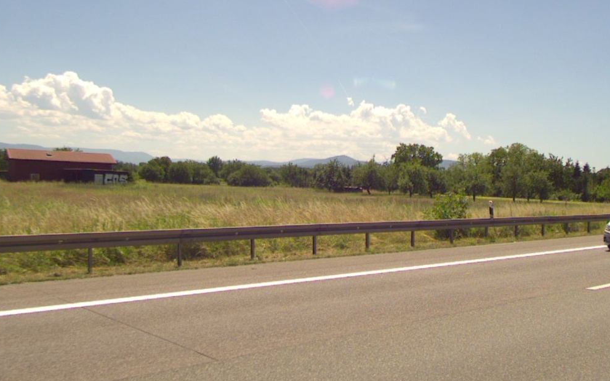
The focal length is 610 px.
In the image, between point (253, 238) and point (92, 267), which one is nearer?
point (92, 267)

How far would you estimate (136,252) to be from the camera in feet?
49.6

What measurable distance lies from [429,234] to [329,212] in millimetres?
4359

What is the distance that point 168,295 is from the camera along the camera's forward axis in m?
9.20

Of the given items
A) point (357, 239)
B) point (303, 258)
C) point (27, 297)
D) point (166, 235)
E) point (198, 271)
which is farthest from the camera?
point (357, 239)

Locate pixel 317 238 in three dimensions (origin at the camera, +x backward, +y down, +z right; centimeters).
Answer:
(-1851, 139, 39)

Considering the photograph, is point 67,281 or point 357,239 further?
point 357,239

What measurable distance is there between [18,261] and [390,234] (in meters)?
12.1

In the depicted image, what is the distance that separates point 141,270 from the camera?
39.8ft

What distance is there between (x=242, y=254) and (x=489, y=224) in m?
10.1

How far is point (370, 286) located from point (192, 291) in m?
2.86

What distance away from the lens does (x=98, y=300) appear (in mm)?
9123

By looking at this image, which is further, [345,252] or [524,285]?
[345,252]

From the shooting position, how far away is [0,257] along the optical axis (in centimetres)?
1307

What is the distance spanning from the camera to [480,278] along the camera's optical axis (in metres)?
11.0

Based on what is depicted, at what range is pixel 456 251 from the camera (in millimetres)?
16460

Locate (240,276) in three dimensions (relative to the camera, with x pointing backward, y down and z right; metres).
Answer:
(-11.19, 1.52, -1.18)

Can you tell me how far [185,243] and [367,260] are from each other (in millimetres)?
4745

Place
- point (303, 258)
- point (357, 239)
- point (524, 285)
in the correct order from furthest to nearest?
point (357, 239), point (303, 258), point (524, 285)

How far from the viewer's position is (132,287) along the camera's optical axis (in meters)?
9.94

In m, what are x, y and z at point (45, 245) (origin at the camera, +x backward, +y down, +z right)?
(-11.53, 0.99, -4.85)

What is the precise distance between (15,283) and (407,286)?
6.58 meters

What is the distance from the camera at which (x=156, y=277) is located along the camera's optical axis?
440 inches
